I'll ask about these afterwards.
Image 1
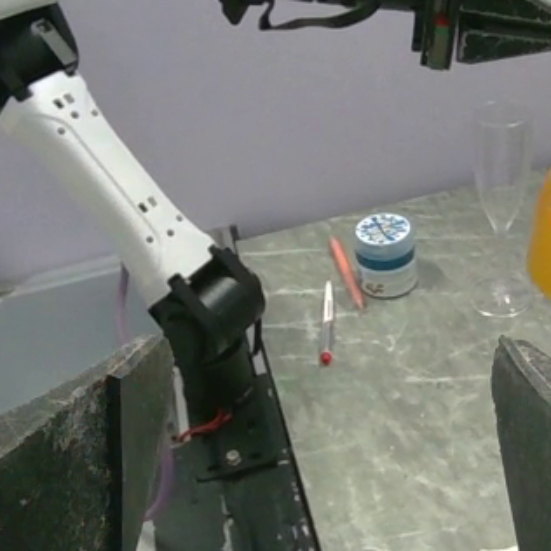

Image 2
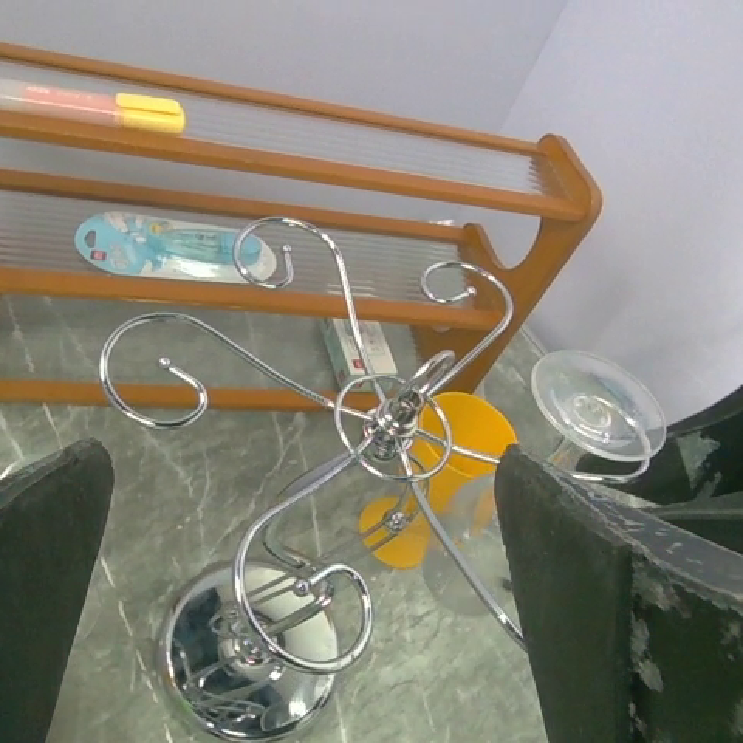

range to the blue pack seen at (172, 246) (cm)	57.1
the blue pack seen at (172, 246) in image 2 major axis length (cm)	17.2
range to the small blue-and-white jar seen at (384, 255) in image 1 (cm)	78.8
